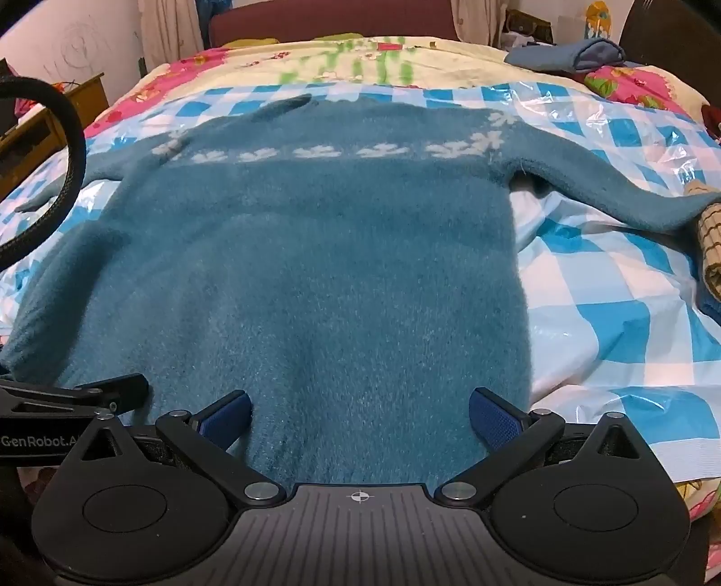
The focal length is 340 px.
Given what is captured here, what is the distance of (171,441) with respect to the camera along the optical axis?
70 mm

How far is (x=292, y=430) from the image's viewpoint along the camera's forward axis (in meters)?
0.148

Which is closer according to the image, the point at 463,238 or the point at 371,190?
the point at 463,238

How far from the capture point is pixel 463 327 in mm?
180

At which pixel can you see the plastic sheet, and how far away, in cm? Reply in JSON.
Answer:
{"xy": [608, 293], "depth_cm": 18.9}

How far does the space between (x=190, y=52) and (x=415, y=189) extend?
2.353 metres

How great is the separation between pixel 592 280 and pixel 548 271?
0.117ft

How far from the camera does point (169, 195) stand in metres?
0.293

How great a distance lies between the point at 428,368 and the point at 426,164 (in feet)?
0.676

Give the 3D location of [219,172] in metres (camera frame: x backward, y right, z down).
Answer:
(-0.306, -0.149, -0.145)

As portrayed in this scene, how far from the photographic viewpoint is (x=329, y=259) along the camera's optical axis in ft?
0.725

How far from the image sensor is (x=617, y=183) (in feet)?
0.950

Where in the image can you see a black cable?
(72, 149)

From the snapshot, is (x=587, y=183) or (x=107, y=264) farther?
(x=587, y=183)

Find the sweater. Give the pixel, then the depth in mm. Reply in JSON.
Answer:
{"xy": [315, 270], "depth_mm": 214}

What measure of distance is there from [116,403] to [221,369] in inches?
2.42

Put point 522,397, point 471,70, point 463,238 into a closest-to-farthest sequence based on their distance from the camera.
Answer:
point 522,397, point 463,238, point 471,70

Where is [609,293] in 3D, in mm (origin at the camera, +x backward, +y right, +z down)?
(-188, 173, -13)

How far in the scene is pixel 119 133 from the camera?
449 millimetres

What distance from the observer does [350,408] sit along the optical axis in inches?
6.14
